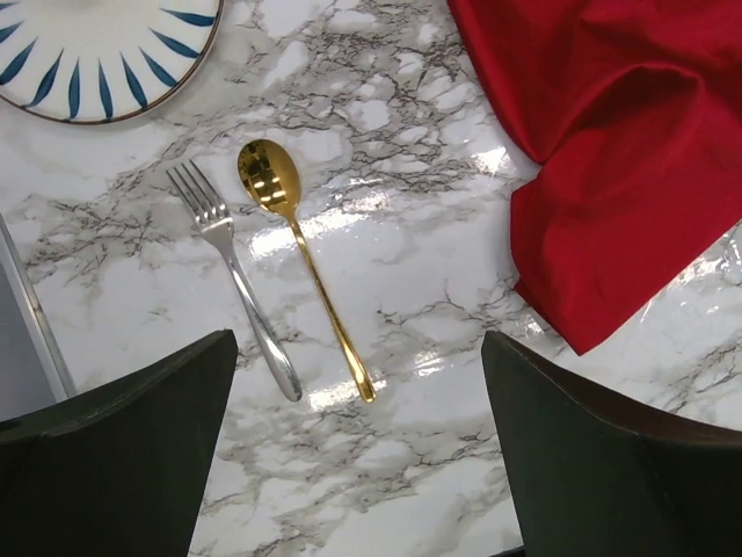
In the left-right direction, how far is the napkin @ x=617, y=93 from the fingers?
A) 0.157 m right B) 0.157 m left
A) 0.157 m right
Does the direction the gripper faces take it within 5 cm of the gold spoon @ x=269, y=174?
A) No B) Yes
A) No
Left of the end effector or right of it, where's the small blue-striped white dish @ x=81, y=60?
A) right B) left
B) left
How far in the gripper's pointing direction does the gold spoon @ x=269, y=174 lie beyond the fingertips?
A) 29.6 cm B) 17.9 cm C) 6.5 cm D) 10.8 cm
B) 17.9 cm
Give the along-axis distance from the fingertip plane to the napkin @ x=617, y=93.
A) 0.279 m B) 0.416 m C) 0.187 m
C) 0.187 m
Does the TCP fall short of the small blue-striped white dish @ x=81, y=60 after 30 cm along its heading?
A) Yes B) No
B) No
